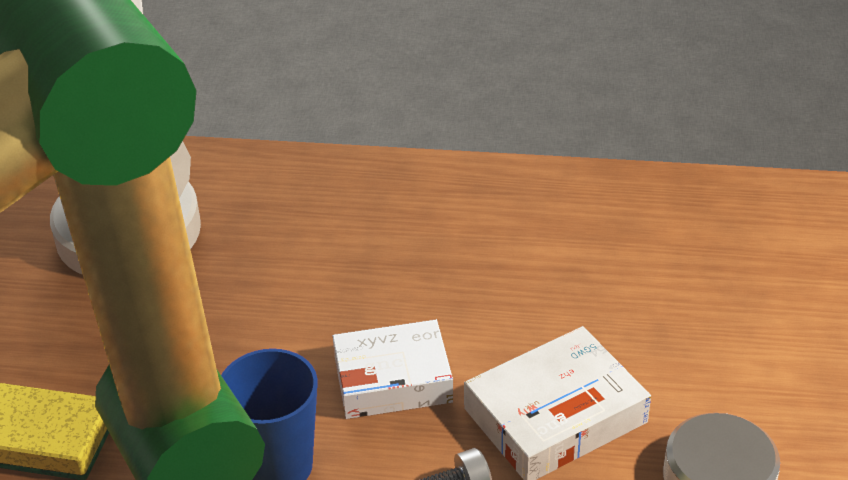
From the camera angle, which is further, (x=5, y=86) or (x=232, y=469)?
(x=232, y=469)

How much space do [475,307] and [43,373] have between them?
37.6 cm

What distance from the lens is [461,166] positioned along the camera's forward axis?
1346 millimetres

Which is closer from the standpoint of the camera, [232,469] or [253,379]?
[232,469]

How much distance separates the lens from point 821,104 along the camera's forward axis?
2.691m

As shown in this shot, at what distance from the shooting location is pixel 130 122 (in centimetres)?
66.7

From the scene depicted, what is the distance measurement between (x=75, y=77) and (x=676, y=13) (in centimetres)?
246.0

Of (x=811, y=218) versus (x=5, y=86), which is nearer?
(x=5, y=86)

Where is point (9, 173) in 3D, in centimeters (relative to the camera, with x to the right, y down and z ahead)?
(-19.8, -3.2, 64.7)

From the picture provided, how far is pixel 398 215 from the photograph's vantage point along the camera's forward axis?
4.242ft

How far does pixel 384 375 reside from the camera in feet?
3.607

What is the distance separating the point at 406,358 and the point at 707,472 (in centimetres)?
26.0

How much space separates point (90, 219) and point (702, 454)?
52.3cm

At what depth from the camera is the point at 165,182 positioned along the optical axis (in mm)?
727

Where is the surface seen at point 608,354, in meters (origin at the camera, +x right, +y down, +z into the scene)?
(0.151, 0.094, 1.105)

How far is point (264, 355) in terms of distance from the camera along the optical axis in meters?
1.034

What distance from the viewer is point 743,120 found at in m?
2.658
